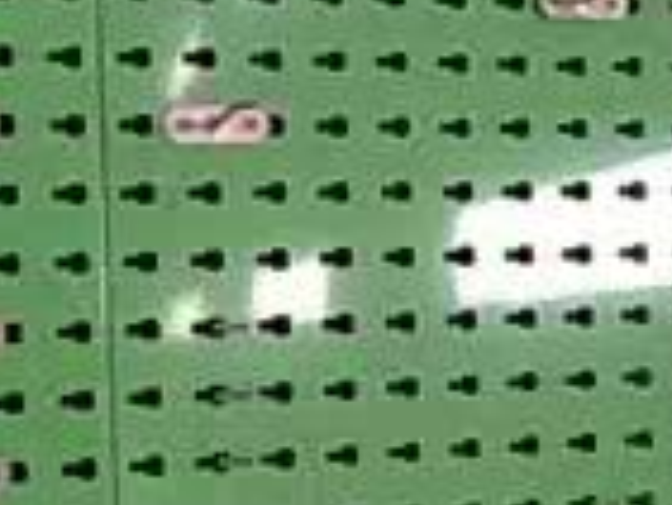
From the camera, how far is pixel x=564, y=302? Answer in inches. Its depth is about 33.2 inches.
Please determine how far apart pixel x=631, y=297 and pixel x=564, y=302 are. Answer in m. Close to 0.057 meters.
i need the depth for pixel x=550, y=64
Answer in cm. 85.7 centimeters or so.
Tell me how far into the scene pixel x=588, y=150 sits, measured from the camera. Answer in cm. About 86.1 centimeters.
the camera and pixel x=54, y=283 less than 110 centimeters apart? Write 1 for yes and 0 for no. 1
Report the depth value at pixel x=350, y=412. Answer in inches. Around 30.5 inches.
